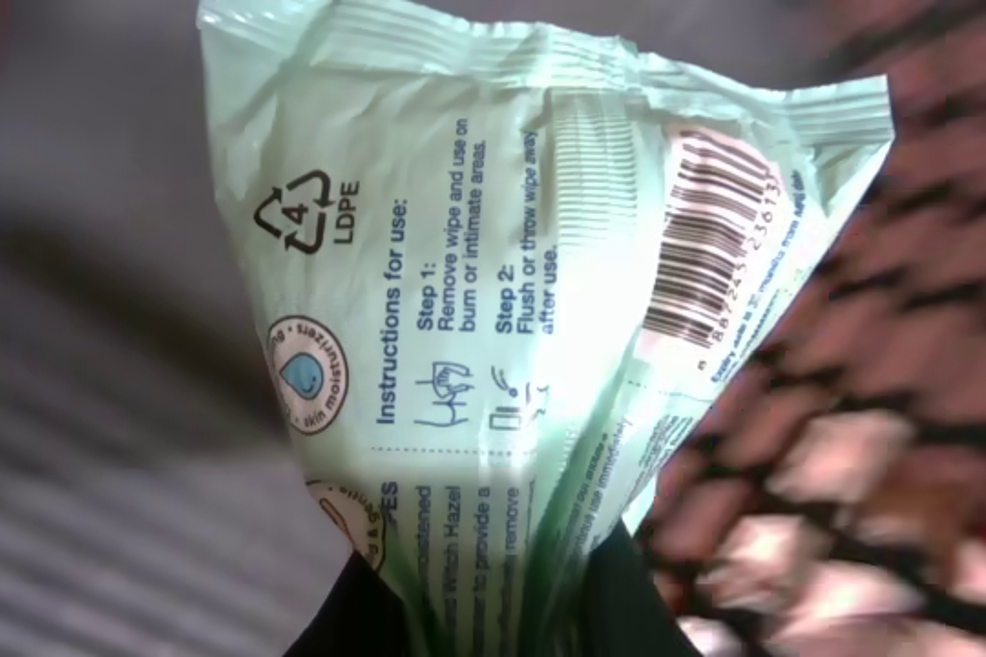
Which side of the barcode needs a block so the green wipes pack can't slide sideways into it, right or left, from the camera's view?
left
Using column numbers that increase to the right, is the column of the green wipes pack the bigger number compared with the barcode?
no
